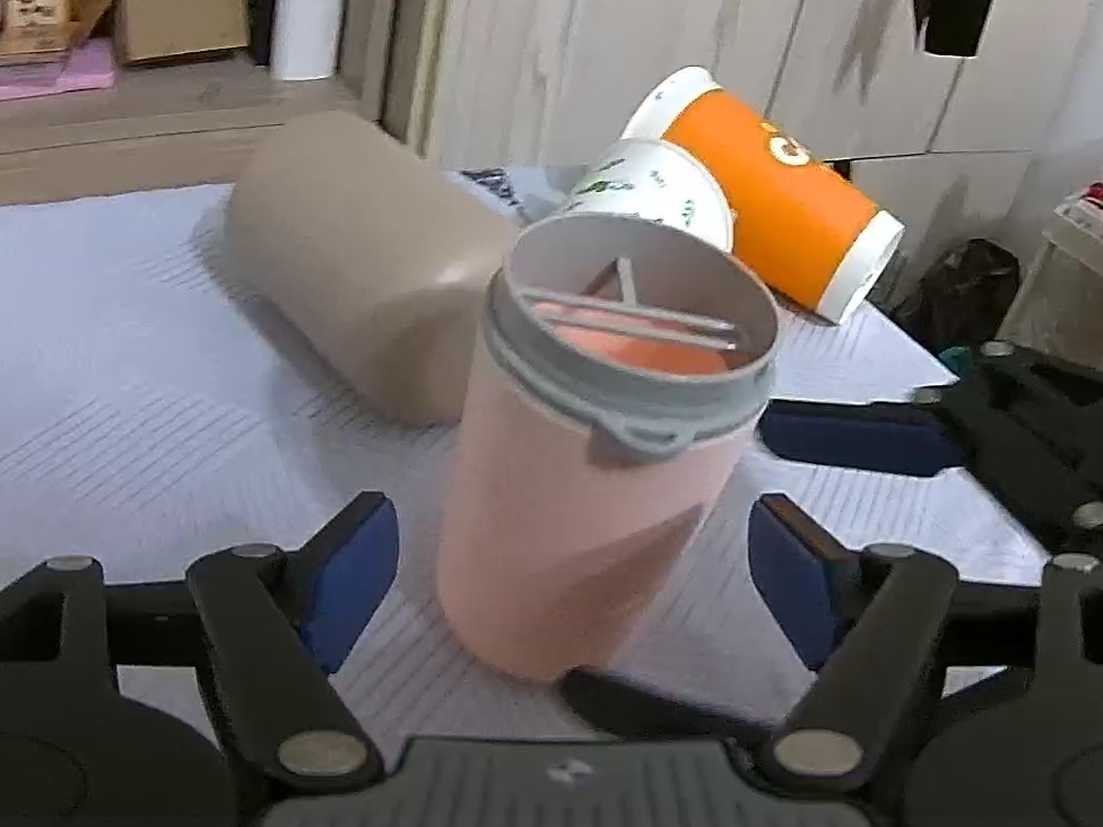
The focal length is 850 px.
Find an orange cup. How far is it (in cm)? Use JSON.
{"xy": [814, 238], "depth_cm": 38.0}
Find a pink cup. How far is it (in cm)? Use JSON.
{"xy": [607, 423], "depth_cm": 14.8}
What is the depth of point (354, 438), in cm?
27.3
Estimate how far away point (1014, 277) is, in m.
1.25
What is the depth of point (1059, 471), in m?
0.16
